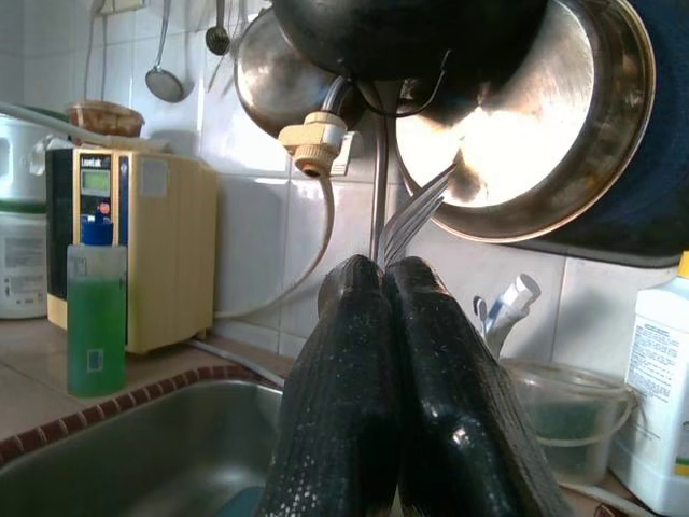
Input: is the camera less than 20 centimeters away from the large pan at pixel (517, 128)
Output: No.
Input: Do you think the surface at (403, 191) or the surface at (614, 131) is closer to the camera?
Output: surface at (614, 131)
Input: Check which of the surface at (627, 365) and the surface at (140, 158) is farther from the camera.
Output: surface at (140, 158)
Input: whats closer to the camera the surface at (29, 391) or the surface at (23, 45)
Output: surface at (29, 391)
